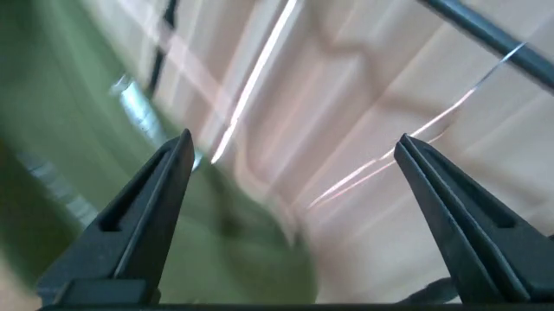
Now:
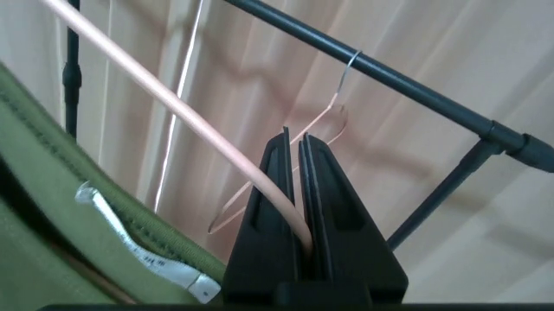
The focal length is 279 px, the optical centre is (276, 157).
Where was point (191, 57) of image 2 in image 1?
[286, 20]
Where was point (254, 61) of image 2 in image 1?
[354, 36]
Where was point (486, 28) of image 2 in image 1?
out of view
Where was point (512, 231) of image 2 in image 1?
out of view
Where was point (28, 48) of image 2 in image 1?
out of view
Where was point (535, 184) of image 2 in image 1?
out of view
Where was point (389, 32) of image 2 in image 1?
[540, 24]
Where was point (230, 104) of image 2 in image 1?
[314, 79]
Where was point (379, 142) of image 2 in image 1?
[478, 152]
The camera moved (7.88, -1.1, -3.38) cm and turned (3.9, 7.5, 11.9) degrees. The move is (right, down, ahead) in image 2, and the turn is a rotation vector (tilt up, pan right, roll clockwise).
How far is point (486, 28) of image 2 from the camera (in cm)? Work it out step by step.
Same point in image 1: out of view, so can't triangulate
Estimated depth ~ 42.4 cm
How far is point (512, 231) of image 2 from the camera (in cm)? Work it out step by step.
Same point in image 1: out of view, so can't triangulate
Estimated depth ~ 60.6 cm
